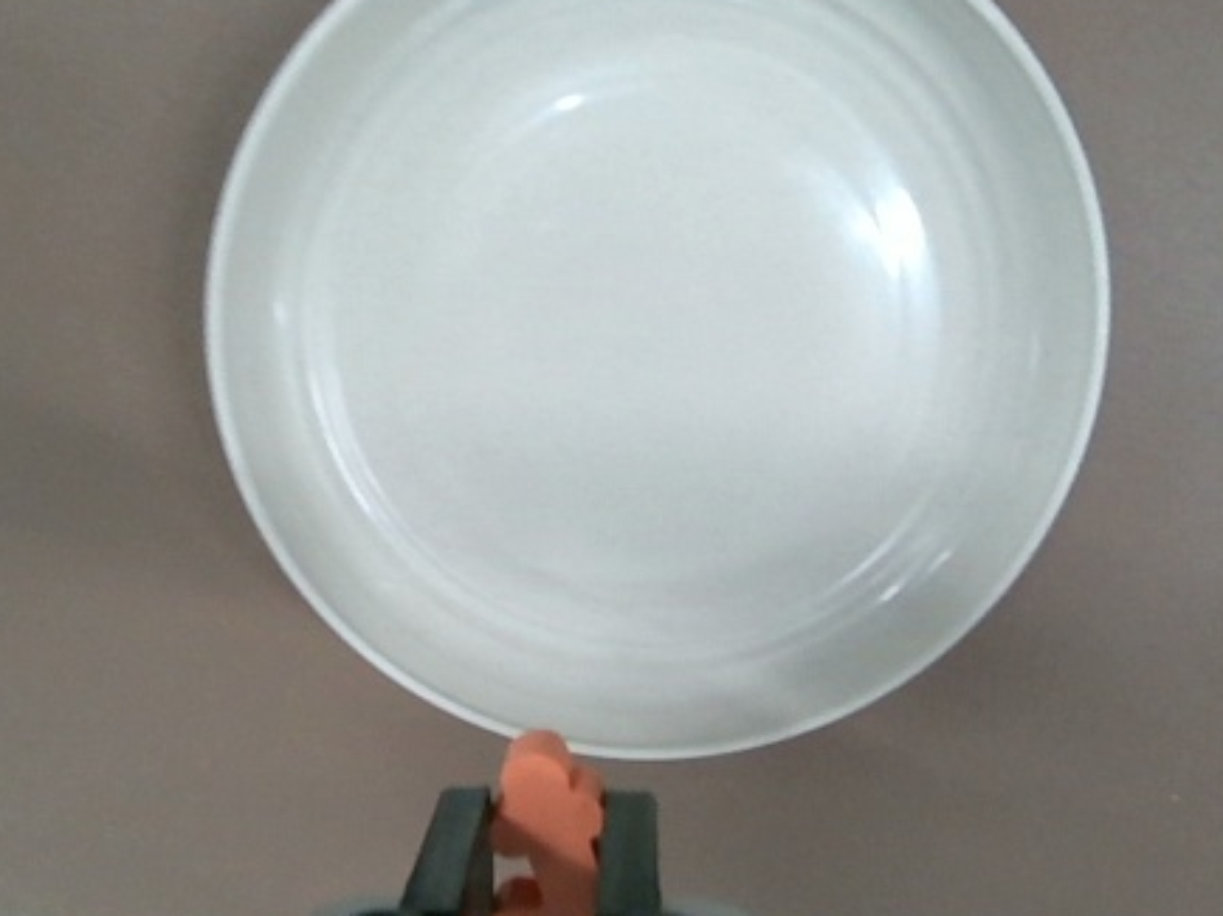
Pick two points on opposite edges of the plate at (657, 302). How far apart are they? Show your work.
True size ≈ 19.8 cm
Edges: (207, 310), (1106, 310)
Apparent size = 1106 - 207 = 899 px
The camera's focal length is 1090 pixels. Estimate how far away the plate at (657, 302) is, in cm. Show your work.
Depth = focal length × true size / apparent size = 1090 × 19.8 / 899 = 24.0 cm
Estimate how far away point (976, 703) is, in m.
0.29
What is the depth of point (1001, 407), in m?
0.26
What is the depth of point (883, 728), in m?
0.29
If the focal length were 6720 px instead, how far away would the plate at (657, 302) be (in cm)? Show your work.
Depth = focal length × true size / apparent size = 6720 × 19.8 / 899 = 148.0 cm
